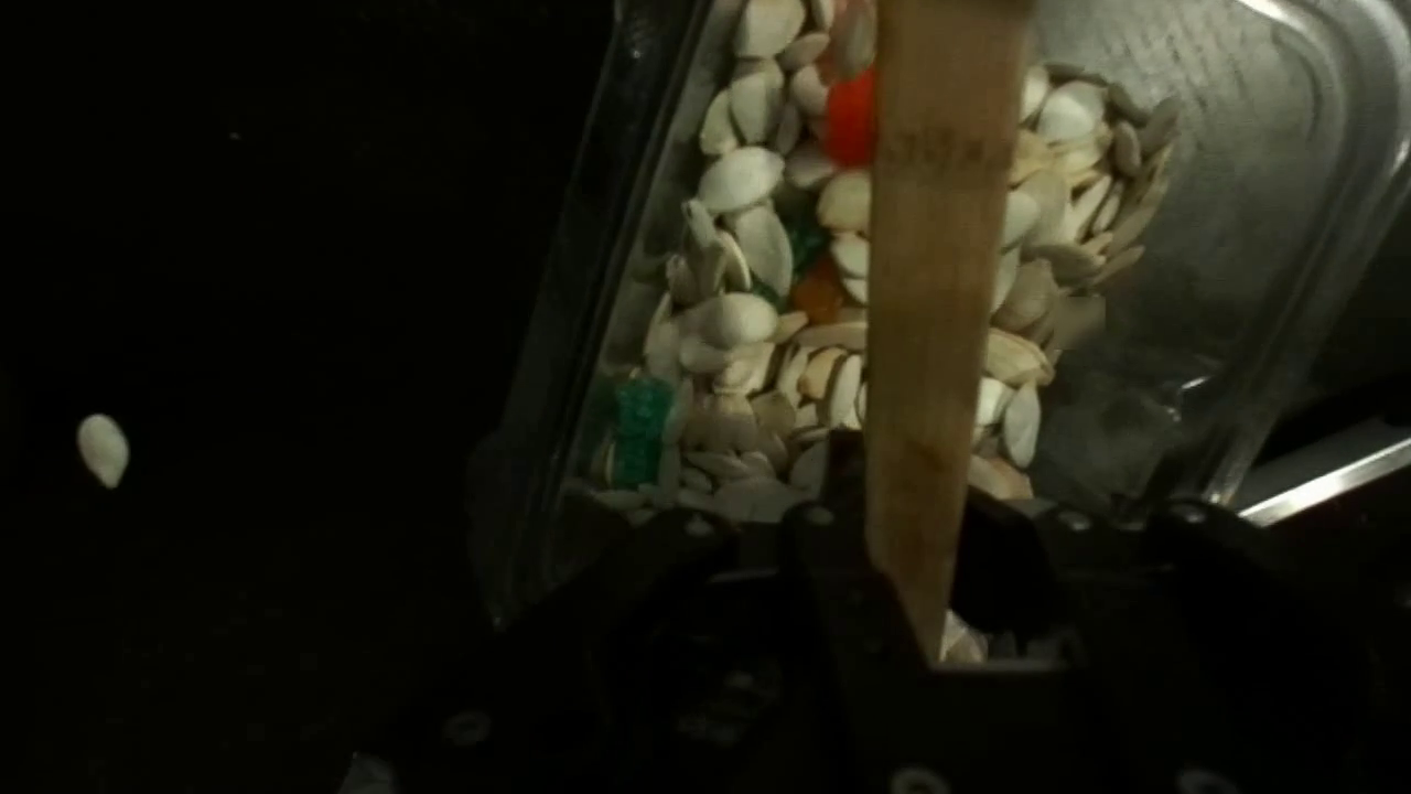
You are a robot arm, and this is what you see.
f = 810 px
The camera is 8.4 inches above the tabletop.
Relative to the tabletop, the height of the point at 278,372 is 0.0 inches.
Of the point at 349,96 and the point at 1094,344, the point at 349,96 is lower.
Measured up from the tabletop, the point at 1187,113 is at 1.1 inches.
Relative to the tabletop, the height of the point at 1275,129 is 1.9 inches.
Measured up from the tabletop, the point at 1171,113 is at 1.0 inches.
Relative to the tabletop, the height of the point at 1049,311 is 1.0 inches.
